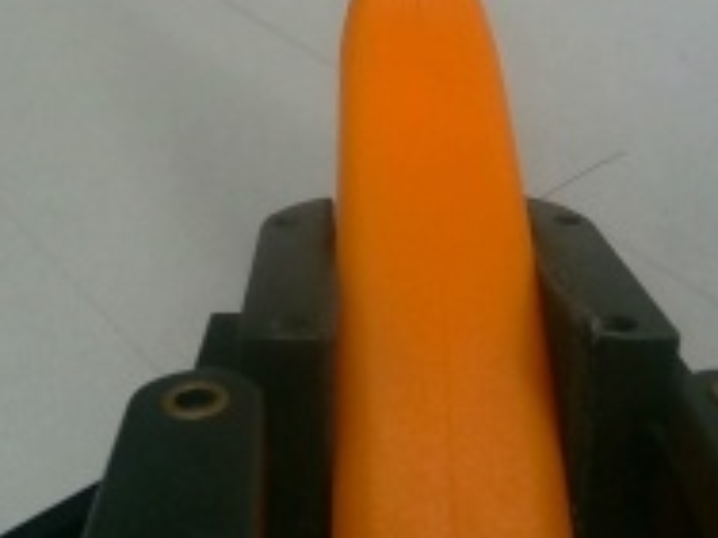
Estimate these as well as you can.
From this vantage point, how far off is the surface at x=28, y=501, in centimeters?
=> 17.0 centimeters.
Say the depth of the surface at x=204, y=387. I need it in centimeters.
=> 7.3 centimeters.
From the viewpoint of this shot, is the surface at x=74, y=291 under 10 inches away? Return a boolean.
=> True
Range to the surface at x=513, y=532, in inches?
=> 2.9 inches.
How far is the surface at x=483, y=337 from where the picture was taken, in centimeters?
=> 8.5 centimeters.
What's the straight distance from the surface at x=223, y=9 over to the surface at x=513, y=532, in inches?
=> 8.3 inches.
